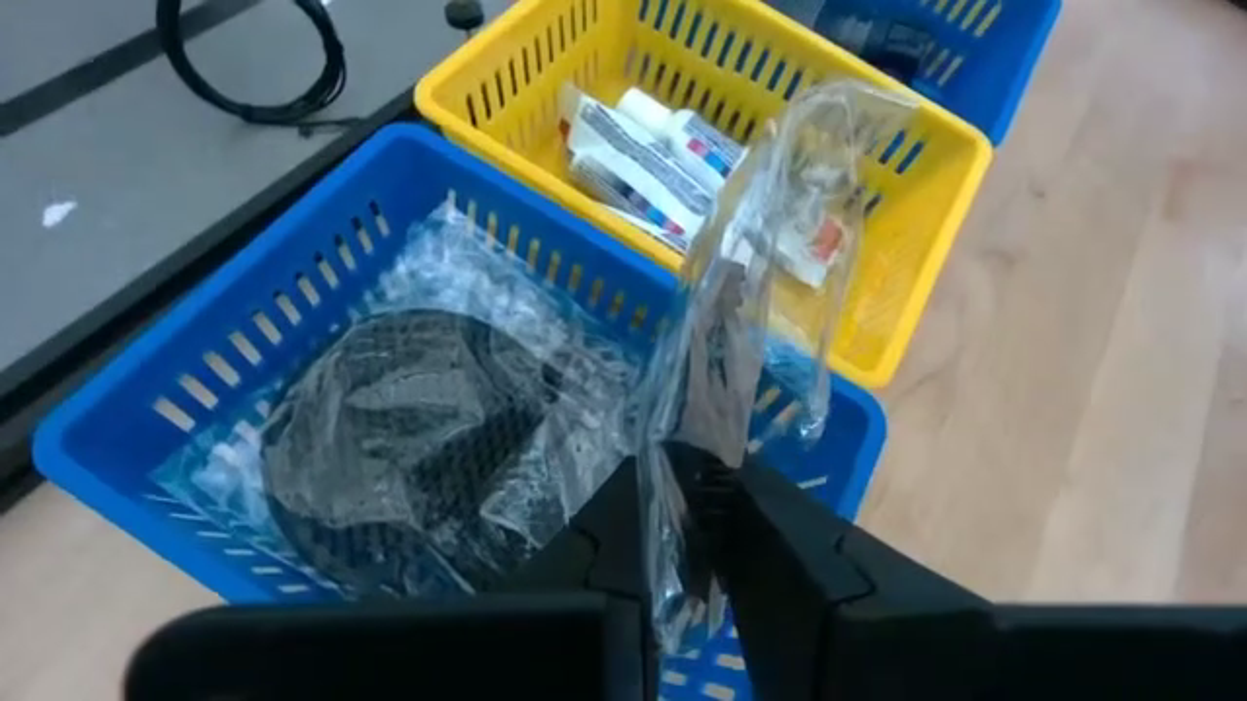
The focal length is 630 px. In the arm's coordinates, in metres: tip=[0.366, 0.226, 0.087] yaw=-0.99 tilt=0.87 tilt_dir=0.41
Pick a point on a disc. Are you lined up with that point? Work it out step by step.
Disc: pixel (710, 341)
Where the gripper would land, going straight down: (687, 469)
Error right in the picture ≈ -0.004 m
Error up in the picture ≈ 0.011 m
Picture right, in the arm's axes = (cos(yaw), sin(yaw)) = (cos(-0.99), sin(-0.99)) = (0.549, -0.836)
Picture up, in the arm's axes = (-sin(yaw), cos(yaw)) = (0.836, 0.549)
Move = error right · picture right + error up · picture up = -0.004 · (0.549, -0.836) + 0.011 · (0.836, 0.549) = (0.007, 0.009) m
Goal = tip + move = (0.366, 0.226) + (0.007, 0.009) = (0.373, 0.235) m
Length of the move = √(0.007² + 0.009²) = 0.011 m
Lined up (within 0.02 m)? 0.011 < 0.02, so yes
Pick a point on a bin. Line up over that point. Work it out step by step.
Bin: pixel (232, 370)
Where the gripper would land, going straight down: (687, 469)
Error right in the picture ≈ -0.101 m
Error up in the picture ≈ 0.038 m
Picture right, in the arm's axes = (cos(yaw), sin(yaw)) = (cos(-0.99), sin(-0.99)) = (0.549, -0.836)
Picture up, in the arm's axes = (-sin(yaw), cos(yaw)) = (0.836, 0.549)
Move = error right · picture right + error up · picture up = -0.101 · (0.549, -0.836) + 0.038 · (0.836, 0.549) = (-0.024, 0.105) m
Goal = tip + move = (0.366, 0.226) + (-0.024, 0.105) = (0.342, 0.331) m
Length of the move = √((-0.024)² + 0.105²) = 0.108 m
Lined up before moving (within 0.02 m)? 0.108 ≥ 0.02, so no
